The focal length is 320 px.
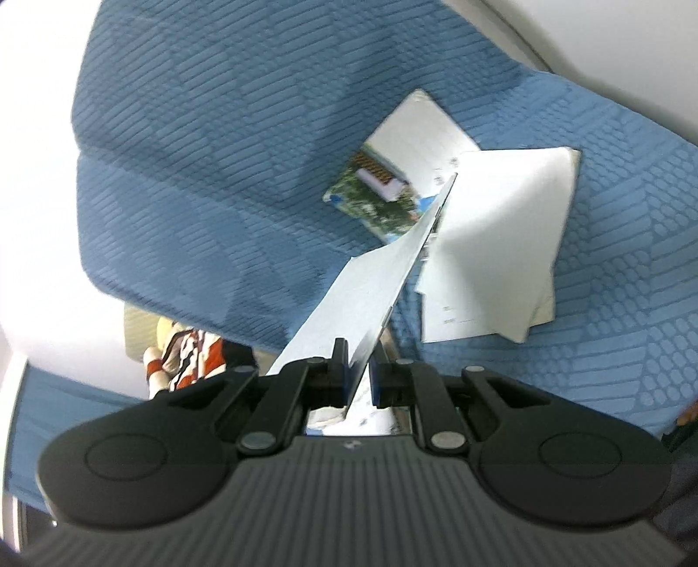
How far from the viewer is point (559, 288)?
0.220 metres

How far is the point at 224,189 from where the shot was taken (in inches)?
14.32

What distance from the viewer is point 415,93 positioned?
0.328 meters

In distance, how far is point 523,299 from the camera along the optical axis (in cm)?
24.8

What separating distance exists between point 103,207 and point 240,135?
286 millimetres

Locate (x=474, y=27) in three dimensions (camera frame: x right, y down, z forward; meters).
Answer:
(0.132, -0.274, 0.265)

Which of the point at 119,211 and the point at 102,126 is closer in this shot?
the point at 102,126

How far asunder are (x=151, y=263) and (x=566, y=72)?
72.4cm

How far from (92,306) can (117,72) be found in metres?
2.225

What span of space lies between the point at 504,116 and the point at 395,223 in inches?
7.82

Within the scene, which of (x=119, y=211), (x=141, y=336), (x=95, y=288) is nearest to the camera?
(x=119, y=211)

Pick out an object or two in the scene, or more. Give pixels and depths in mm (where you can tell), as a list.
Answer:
- white booklet [501, 244]: 280 mm
- photo cover [379, 196]: 414 mm
- pale sheet [375, 296]
- blue cloth [196, 152]: 331 mm

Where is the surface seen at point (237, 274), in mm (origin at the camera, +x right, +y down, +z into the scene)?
(-196, 0, 514)

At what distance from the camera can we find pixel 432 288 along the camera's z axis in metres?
0.357

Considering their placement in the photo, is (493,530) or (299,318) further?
(299,318)

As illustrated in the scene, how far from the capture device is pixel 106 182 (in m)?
0.362

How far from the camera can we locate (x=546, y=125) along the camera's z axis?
0.850 feet

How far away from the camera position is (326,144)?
357 millimetres
